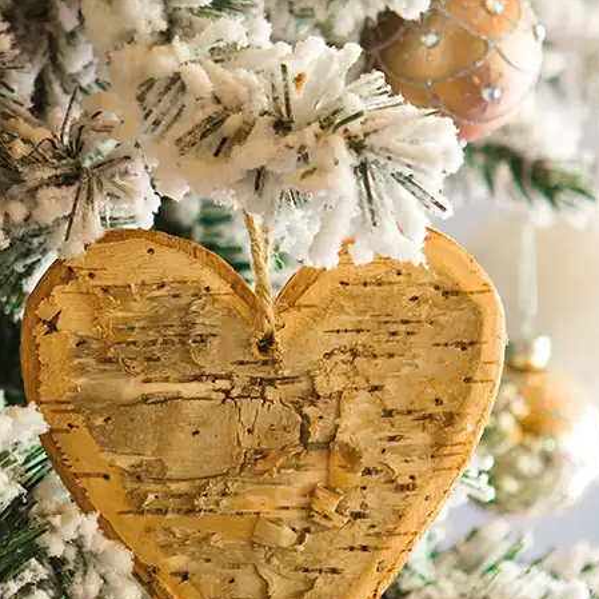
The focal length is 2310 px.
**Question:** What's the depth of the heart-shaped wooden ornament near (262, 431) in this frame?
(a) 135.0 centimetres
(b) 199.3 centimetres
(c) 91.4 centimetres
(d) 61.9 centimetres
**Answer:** d

